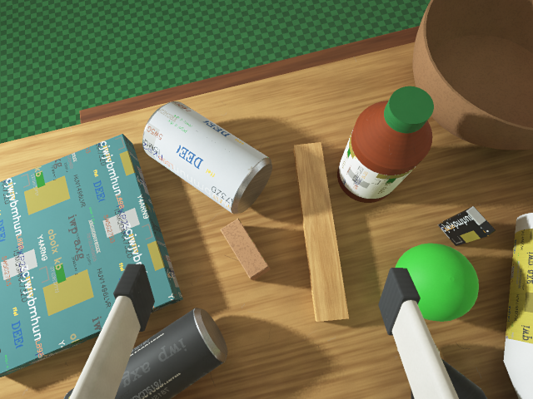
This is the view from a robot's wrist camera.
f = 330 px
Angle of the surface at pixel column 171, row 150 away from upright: 52°
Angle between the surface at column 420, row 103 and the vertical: 90°
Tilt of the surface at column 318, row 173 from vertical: 90°
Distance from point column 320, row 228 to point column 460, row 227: 12.8 cm
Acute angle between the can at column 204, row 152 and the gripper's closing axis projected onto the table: 35°
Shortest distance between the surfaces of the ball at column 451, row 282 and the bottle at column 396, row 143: 5.7 cm
